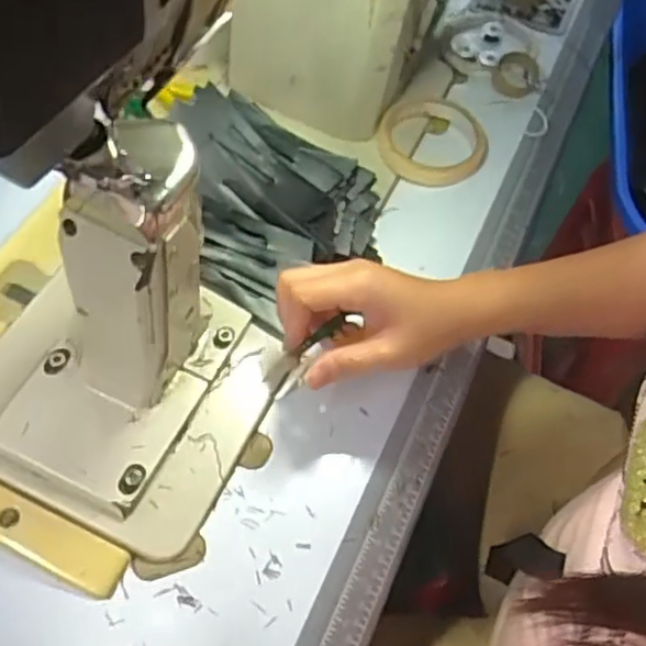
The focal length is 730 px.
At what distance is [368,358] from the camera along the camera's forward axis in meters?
0.424

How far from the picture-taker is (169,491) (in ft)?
1.458

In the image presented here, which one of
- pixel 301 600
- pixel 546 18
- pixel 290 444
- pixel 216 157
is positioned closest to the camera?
pixel 301 600

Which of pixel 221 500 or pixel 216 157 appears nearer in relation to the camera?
pixel 221 500

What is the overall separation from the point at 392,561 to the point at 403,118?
0.368 m

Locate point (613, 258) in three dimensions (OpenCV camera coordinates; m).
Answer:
(0.186, -0.041, 0.464)

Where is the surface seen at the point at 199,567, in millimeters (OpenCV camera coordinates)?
(-72, 143, 428)

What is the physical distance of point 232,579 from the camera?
0.425 meters

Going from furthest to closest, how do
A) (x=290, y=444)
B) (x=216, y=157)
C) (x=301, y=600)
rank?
(x=216, y=157) > (x=290, y=444) > (x=301, y=600)

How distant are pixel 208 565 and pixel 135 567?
0.138 feet

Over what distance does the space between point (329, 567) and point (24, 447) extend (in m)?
0.195

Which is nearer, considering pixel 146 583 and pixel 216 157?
pixel 146 583

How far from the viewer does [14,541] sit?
1.400ft

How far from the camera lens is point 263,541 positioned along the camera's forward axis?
437 millimetres

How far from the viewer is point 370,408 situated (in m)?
0.485

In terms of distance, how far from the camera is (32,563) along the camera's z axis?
423mm

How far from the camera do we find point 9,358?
468mm

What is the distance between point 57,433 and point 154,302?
0.129 m

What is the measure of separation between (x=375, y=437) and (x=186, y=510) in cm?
12.6

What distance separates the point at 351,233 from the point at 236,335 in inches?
4.65

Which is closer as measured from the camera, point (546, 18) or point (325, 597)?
point (325, 597)

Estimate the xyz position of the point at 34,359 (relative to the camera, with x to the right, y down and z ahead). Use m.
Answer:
(-0.186, 0.024, 0.473)

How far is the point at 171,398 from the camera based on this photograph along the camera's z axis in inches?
18.28
